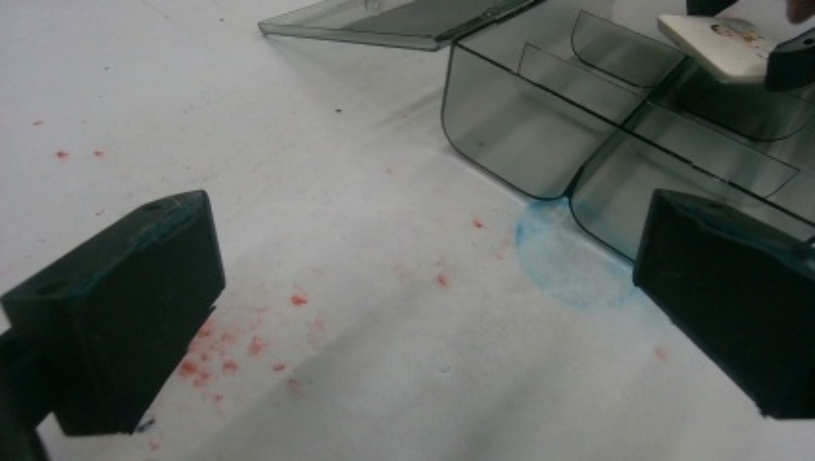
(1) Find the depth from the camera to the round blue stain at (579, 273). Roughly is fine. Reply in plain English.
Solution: The round blue stain at (579, 273) is at a depth of 0.15 meters.
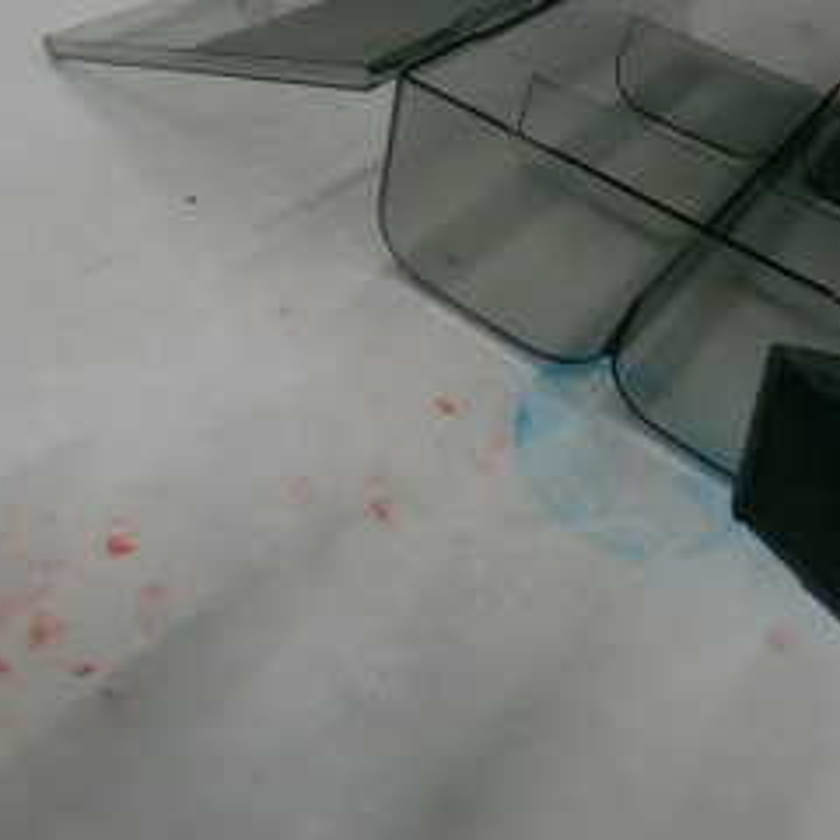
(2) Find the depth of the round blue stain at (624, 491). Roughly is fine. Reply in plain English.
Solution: The round blue stain at (624, 491) is at a depth of 0.15 meters.
